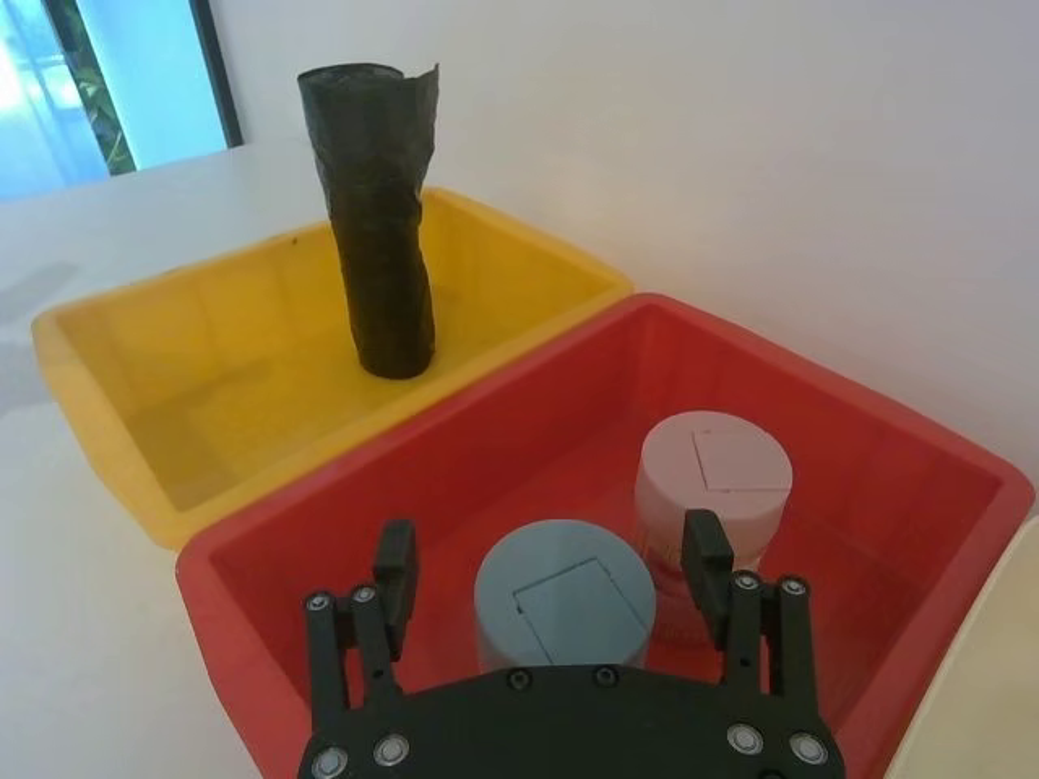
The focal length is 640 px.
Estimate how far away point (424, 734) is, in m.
0.103
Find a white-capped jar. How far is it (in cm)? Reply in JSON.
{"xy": [715, 479], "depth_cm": 20.5}
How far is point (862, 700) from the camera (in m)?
0.160
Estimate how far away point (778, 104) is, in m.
0.295
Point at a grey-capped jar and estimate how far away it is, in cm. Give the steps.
Pixel: (565, 593)
Edge pixels: (474, 594), (654, 591)
Span in the image = sqrt((654 - 474)^2 + (594 - 591)^2) = 180 px
Physical span: about 5.0 cm
Depth = focal length * physical span / span in the image = 640 * 5.0 / 180 = 17.8 cm
